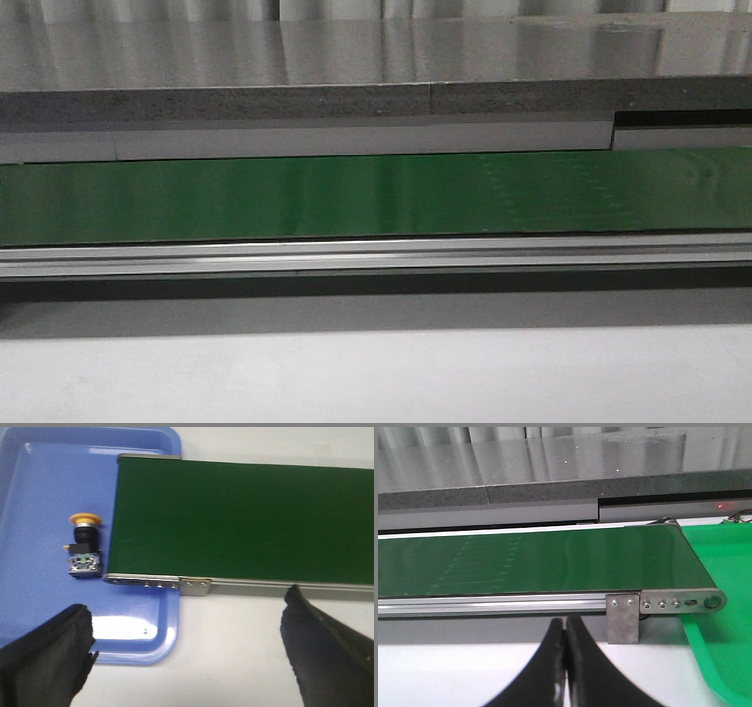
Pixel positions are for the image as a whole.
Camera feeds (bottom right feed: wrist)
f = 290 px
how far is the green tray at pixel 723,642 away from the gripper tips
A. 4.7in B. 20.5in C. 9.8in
C.
